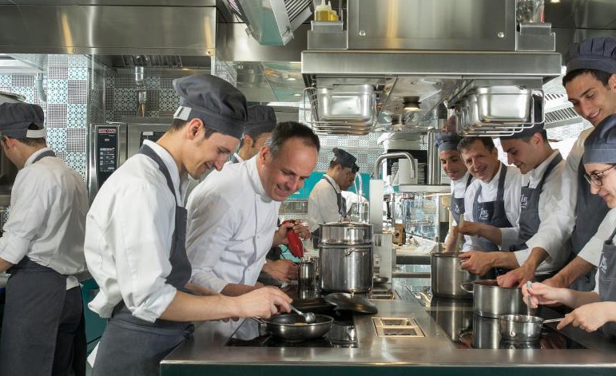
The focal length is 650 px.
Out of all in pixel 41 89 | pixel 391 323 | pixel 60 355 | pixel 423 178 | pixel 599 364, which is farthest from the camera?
pixel 423 178

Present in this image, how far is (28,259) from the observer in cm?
328

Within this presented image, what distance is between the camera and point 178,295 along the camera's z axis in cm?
190

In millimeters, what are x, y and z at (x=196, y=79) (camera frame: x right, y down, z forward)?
(-364, -354, 2125)

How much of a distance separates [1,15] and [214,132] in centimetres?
429

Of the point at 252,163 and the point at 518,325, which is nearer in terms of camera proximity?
the point at 518,325

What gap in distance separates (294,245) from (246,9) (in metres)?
1.18

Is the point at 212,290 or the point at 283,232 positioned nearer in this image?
the point at 212,290

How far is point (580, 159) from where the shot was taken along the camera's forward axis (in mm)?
2973

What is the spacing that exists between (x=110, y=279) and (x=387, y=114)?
1.81 m

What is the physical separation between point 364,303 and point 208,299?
712mm

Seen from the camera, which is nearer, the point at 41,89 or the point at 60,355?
the point at 60,355

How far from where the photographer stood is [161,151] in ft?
6.71

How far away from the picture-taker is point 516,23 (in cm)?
240

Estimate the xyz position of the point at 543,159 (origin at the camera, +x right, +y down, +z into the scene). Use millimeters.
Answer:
(1215, -148, 3294)

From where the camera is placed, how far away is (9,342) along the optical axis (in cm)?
318

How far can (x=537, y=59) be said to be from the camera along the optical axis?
225 centimetres

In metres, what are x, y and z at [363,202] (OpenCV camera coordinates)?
(0.40, 0.10, 4.62)

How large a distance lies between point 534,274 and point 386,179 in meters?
8.00

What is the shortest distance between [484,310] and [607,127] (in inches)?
30.7

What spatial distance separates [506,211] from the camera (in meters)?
4.11

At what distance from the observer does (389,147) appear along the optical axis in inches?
435

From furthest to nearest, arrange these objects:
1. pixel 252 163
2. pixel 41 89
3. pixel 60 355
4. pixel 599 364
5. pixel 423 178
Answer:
1. pixel 423 178
2. pixel 41 89
3. pixel 60 355
4. pixel 252 163
5. pixel 599 364
